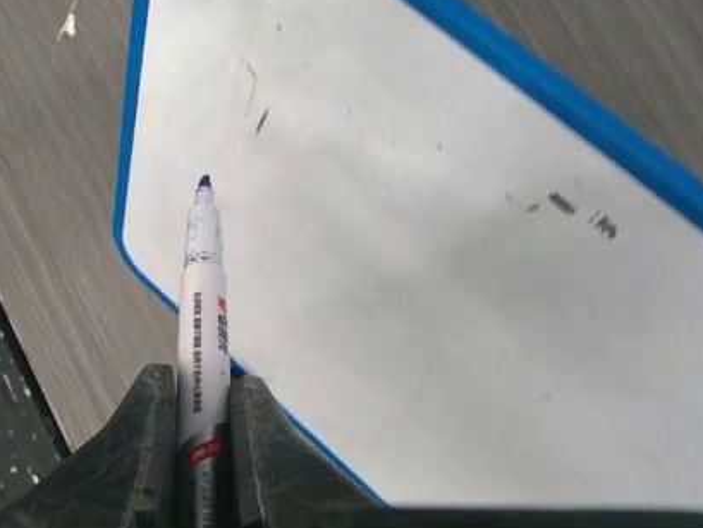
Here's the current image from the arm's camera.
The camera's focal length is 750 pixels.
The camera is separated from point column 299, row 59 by 191 mm.
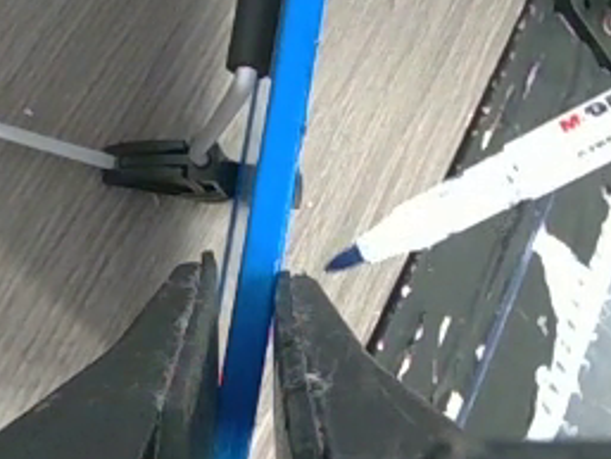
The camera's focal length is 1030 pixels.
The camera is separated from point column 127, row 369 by 101 mm.
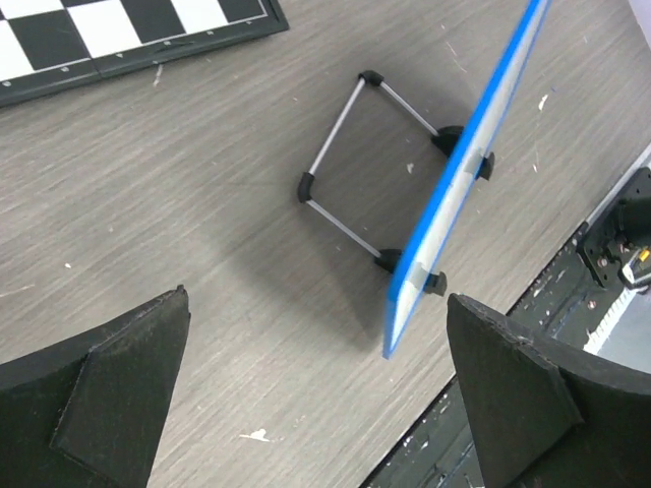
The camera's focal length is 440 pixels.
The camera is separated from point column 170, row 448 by 314 mm.
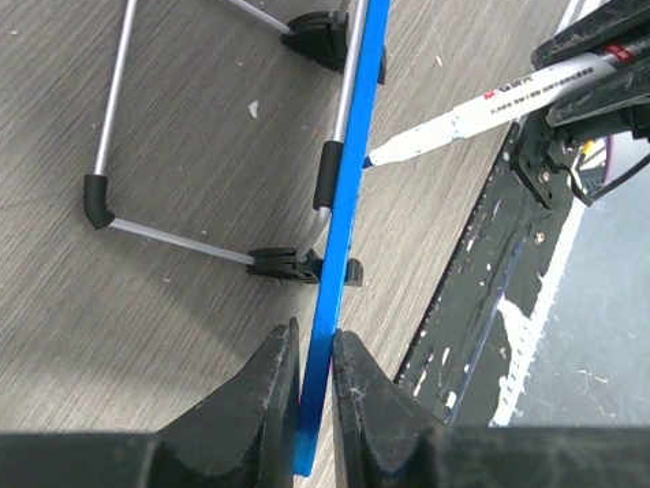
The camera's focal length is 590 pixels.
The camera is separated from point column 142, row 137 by 312 mm.
